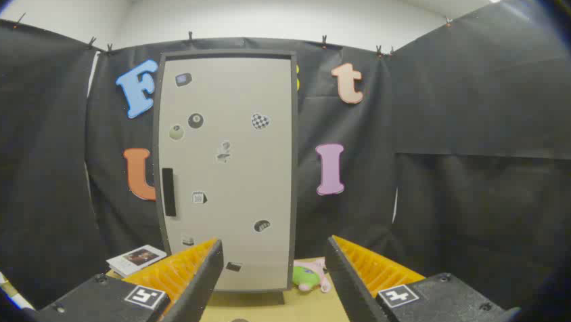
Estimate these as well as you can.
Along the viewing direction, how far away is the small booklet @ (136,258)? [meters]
0.699 m from the camera.
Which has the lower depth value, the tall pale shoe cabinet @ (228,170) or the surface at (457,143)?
It's the tall pale shoe cabinet @ (228,170).
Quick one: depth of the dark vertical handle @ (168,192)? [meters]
The depth is 0.528 m.
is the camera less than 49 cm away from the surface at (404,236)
nope
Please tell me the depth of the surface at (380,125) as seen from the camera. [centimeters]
116.9 cm or so.
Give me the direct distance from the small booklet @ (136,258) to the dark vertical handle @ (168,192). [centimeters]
approx 52.4 cm
